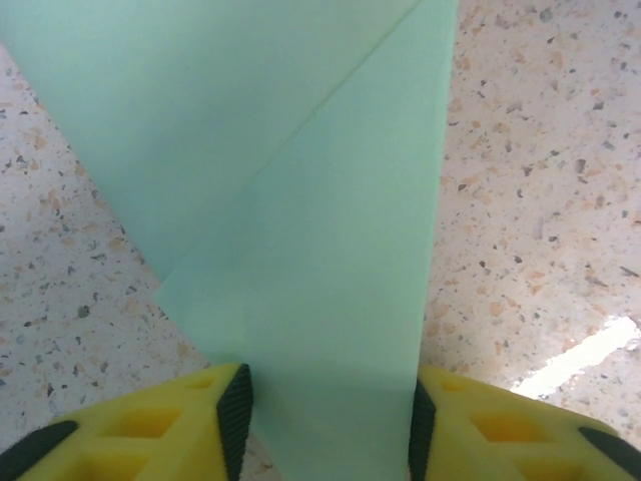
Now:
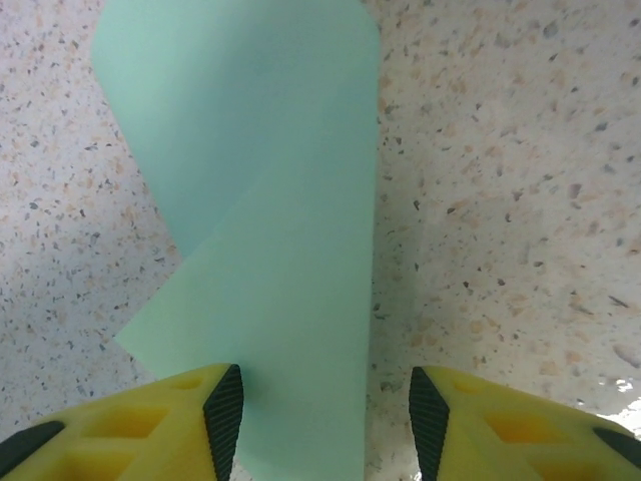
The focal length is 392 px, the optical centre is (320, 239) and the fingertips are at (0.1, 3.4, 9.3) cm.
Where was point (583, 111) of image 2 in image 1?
[581, 91]
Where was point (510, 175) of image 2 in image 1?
[519, 151]
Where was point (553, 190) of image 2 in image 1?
[561, 166]
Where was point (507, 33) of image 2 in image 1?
[506, 15]
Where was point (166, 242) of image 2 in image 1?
[109, 231]
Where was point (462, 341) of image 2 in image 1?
[482, 325]
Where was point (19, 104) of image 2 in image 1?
out of view
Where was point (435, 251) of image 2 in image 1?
[447, 230]
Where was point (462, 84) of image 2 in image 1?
[465, 61]
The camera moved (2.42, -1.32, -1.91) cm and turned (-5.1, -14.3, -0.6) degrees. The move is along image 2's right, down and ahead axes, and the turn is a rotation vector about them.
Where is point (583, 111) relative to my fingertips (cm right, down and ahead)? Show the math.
Same point in image 1: (581, 91)
Lens distortion: small
Corrected for the turn = (581, 91) rotated by (5.1, 14.3, 0.6) degrees = (776, 10)
Shift in x = 776 - 583 = 193 px
Pixels from centre = 776 - 320 = 456 px
Depth = (focal length * move right - pixels from centre * move ahead) / shift = (392 * 2.42 - 456 * (-1.91)) / 193 = (948.64 - (-870.96)) / 193 = 1819.6 / 193 = 9.4 cm
Right of the camera = (x - centre x) * depth / focal length = (583 - 320) * 9.4 / 392 = 6.3 cm
Down from the camera = (y - centre y) * depth / focal length = (111 - 239) * 9.4 / 392 = -3.1 cm
Offset = (right, down, depth) - fingertips = (6.3, -3.1, 9.4) - (0.1, 3.4, 9.3) = (6.2, -6.5, 0.1) cm
Between the fingers? no
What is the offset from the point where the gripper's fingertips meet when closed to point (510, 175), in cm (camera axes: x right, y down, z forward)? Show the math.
Same point in image 1: (519, 151)
Lens distortion: small
Corrected for the turn = (519, 151) rotated by (5.1, 14.3, 0.6) degrees = (673, 96)
Shift in x = 673 - 510 = 163 px
Pixels from centre = 673 - 320 = 353 px
Depth = (focal length * move right - pixels from centre * move ahead) / shift = (392 * 2.42 - 353 * (-1.91)) / 163 = (948.64 - (-674.23)) / 163 = 1622.87 / 163 = 10.0 cm
Right of the camera = (x - centre x) * depth / focal length = (510 - 320) * 10.0 / 392 = 4.8 cm
Down from the camera = (y - centre y) * depth / focal length = (175 - 239) * 10.0 / 392 = -1.6 cm
Offset = (right, down, depth) - fingertips = (4.8, -1.6, 10.0) - (0.1, 3.4, 9.3) = (4.7, -5.0, 0.7) cm
Between the fingers? no
